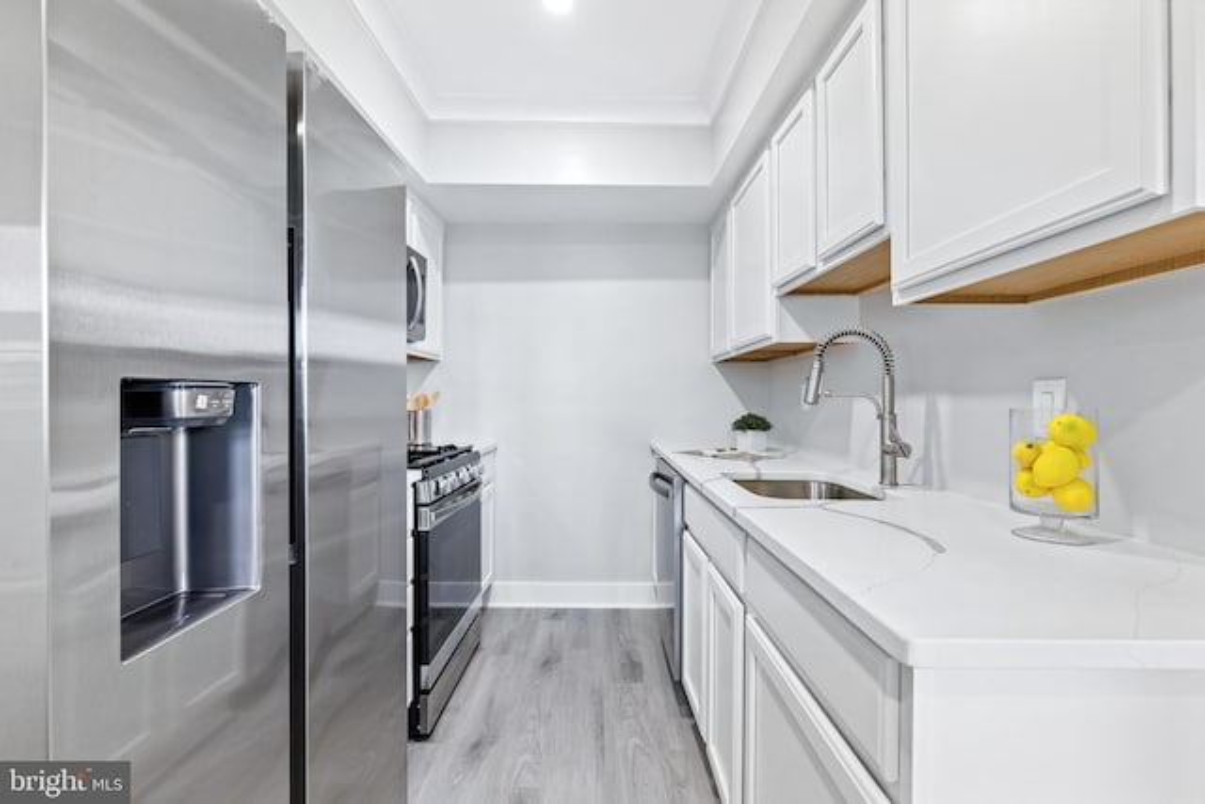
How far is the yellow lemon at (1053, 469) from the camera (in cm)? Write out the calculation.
Edges: (1032, 467), (1081, 467)
True size ≈ 8.4 cm
Apparent size = 1081 − 1032 = 49 px
Focal length ≈ 620 px
Depth = focal length × true size ÷ apparent size = 620 × 8.4 ÷ 49 = 106.3 cm
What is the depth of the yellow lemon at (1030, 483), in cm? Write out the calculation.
Edges: (1013, 488), (1048, 489)
True size ≈ 6.2 cm
Apparent size = √((1048 − 1013)² + (489 − 488)²) = 35 px
Depth = focal length × true size ÷ apparent size = 620 × 6.2 ÷ 35 = 109.8 cm
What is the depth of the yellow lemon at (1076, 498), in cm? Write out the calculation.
Edges: (1051, 495), (1095, 495)
True size ≈ 7.3 cm
Apparent size = 1095 − 1051 = 44 px
Depth = focal length × true size ÷ apparent size = 620 × 7.3 ÷ 44 = 102.9 cm
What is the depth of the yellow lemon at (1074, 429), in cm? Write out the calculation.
Edges: (1046, 431), (1096, 431)
True size ≈ 8.6 cm
Apparent size = 1096 − 1046 = 50 px
Depth = focal length × true size ÷ apparent size = 620 × 8.6 ÷ 50 = 106.6 cm
